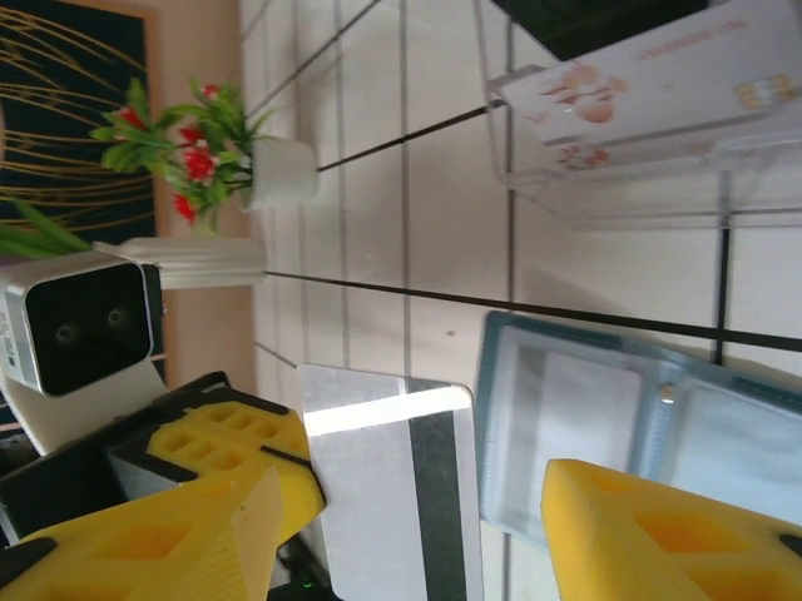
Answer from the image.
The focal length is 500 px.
Prompt: how far r the fingers from the opened card holder at 590,425
(1) 37.3 cm
(2) 12.1 cm
(3) 17.6 cm
(4) 25.6 cm
Response: 2

